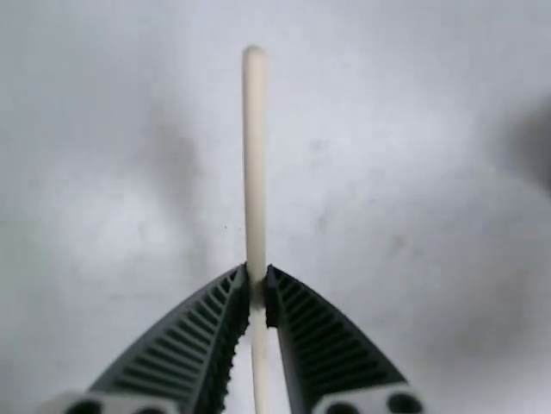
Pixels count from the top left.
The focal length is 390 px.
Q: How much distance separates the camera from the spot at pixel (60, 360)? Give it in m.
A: Approx. 0.193 m.
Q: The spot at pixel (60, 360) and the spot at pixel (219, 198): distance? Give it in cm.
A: Approx. 12.0 cm.
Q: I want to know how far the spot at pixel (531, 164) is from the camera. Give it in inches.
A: Approx. 6.0 in.
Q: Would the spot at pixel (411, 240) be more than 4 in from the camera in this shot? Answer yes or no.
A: Yes.
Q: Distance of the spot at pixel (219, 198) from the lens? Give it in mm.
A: Approx. 159 mm.
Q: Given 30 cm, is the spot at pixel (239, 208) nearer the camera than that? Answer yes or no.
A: Yes.
